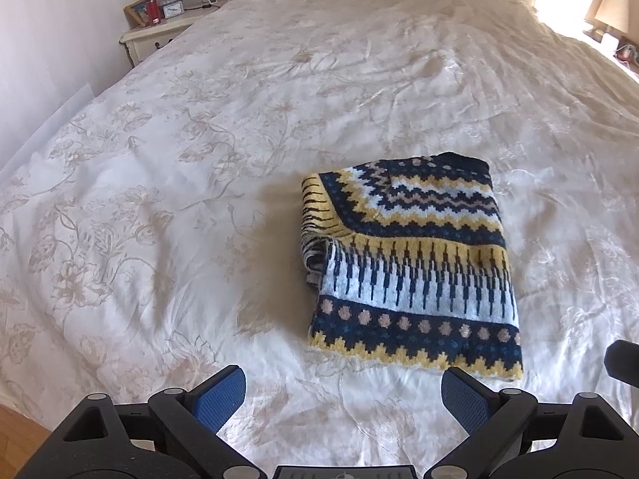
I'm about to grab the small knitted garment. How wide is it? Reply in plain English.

Roughly 19.6 cm.

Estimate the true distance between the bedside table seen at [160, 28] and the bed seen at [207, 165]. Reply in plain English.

Best guess: 150.4 cm.

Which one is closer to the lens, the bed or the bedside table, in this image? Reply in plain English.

The bed.

